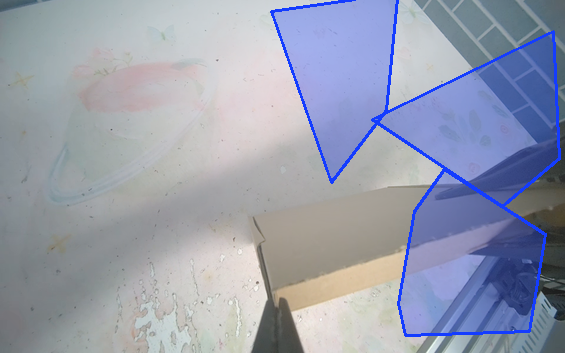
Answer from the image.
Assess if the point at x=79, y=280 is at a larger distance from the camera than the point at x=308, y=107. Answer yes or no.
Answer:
no
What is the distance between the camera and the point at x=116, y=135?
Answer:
27.5 cm
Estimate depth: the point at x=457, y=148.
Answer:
39.5 cm
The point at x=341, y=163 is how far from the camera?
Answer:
33.3 cm
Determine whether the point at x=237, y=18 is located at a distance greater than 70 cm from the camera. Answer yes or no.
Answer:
no
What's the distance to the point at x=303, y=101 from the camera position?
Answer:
35.1 cm
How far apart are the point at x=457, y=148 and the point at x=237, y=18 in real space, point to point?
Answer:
48.8 cm
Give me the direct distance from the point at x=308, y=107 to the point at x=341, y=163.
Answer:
11.0 cm
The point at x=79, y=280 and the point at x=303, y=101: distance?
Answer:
38.8 cm
